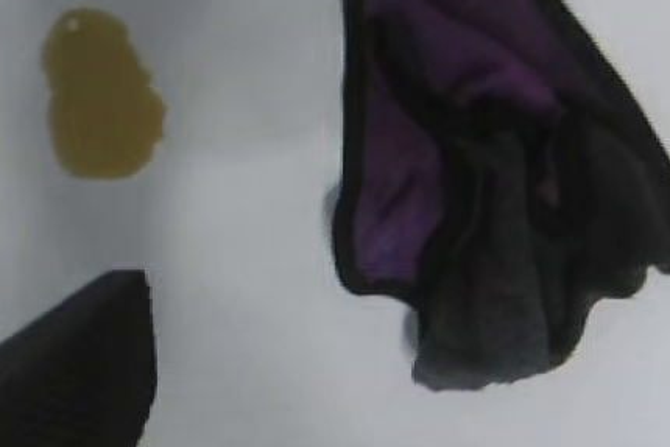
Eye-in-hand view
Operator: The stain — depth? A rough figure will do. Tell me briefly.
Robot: The z-distance from the camera to the stain is 28 centimetres.
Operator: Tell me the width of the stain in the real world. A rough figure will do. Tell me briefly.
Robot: The stain measures 4 centimetres across.
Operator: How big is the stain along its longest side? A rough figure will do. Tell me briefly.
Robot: Lengthwise, the stain comes in at around 6 centimetres.
